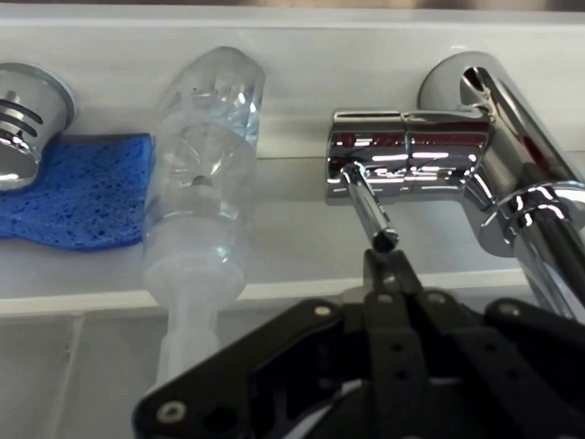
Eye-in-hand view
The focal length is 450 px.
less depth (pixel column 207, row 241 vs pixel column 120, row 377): pixel column 207, row 241
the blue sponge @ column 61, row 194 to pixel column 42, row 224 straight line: 2.0 centimeters
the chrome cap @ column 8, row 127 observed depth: 21.2 centimeters
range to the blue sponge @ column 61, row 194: 23.8 centimeters
